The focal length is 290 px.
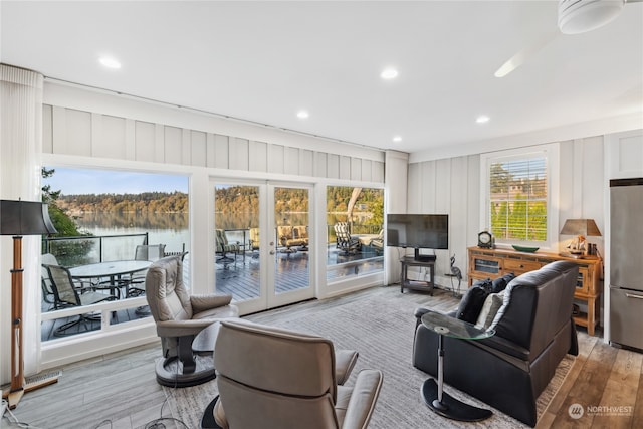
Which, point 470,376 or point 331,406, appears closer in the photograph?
point 331,406

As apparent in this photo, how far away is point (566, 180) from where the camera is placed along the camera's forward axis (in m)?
4.23

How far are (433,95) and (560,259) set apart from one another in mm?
2858

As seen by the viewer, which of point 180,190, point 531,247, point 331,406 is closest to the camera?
point 331,406

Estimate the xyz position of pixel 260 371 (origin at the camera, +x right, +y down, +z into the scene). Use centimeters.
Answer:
(-24, 61, 111)

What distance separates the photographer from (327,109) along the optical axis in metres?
3.54

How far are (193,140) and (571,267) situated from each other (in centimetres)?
435

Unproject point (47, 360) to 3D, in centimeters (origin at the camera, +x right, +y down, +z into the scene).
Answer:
(-266, 142, 280)

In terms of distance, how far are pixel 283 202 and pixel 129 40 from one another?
285 centimetres

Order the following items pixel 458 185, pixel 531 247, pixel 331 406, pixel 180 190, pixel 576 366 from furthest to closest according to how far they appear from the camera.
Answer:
pixel 458 185 > pixel 531 247 > pixel 180 190 > pixel 576 366 > pixel 331 406

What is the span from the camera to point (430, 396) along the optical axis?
7.73 feet

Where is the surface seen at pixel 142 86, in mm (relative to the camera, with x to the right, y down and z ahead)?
(-1800, -1281, 2893)

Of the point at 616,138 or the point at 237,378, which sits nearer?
the point at 237,378

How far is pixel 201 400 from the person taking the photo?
2330 mm

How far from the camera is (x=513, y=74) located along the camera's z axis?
8.60 ft

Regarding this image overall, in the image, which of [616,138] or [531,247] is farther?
[531,247]

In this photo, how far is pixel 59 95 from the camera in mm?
2852

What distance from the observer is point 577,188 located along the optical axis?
4129mm

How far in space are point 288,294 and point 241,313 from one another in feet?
2.71

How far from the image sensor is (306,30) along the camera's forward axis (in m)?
2.03

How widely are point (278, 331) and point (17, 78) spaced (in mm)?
3309

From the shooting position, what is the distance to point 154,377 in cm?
266

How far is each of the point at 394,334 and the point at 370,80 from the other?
293 cm
